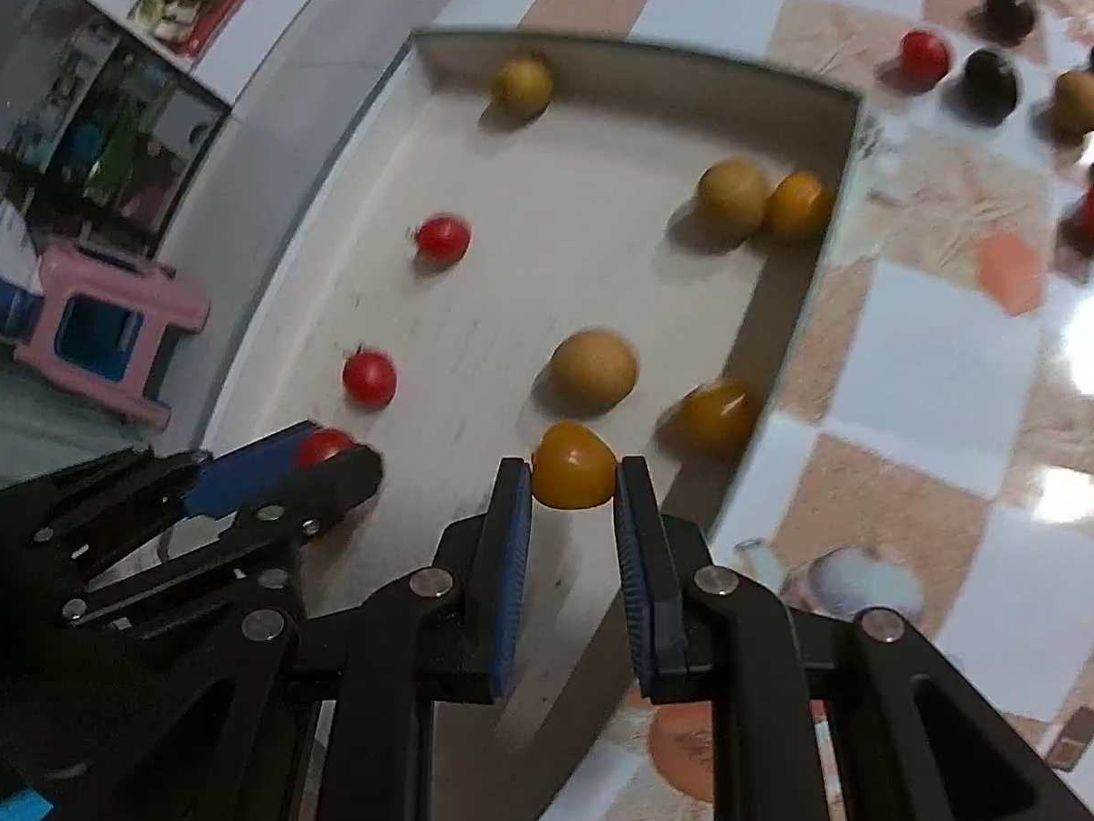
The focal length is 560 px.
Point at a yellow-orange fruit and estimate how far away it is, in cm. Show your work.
Pixel: (572, 464)
Edges: (569, 511), (577, 423)
Apparent span = sqrt((577 - 569)^2 + (511 - 423)^2) = 88 px
Actual span ≈ 2.0 cm
Distance = focal length * actual span / apparent span = 560 * 2.0 / 88 = 12.7 cm
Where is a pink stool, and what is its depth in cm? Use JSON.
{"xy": [102, 335], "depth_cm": 106.0}
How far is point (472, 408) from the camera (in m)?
0.20
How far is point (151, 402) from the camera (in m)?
1.11
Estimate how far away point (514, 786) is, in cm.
15.1
